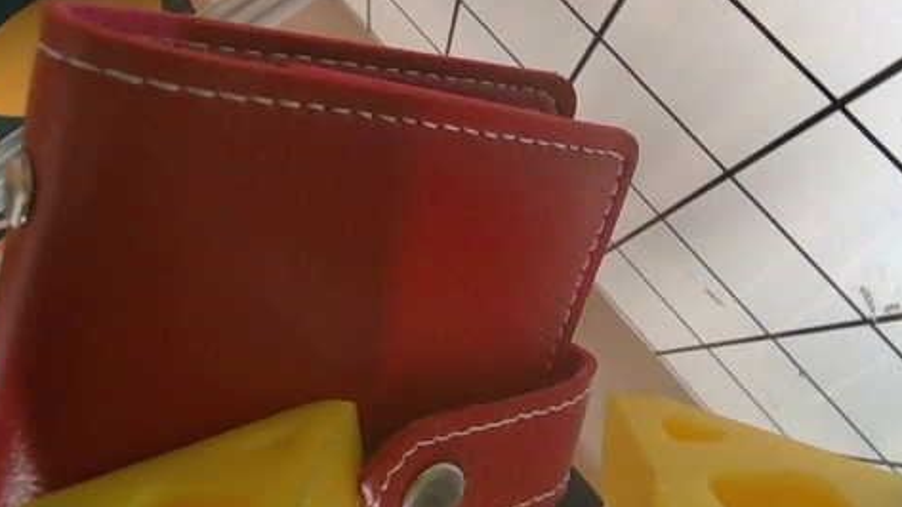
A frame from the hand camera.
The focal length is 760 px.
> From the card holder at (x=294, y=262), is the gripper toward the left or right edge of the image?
Right.
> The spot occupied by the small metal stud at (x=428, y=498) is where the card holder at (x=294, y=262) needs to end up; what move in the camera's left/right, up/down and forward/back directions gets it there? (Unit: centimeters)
Right: 1.3 centimetres, then down: 3.0 centimetres, then forward: 1.3 centimetres.
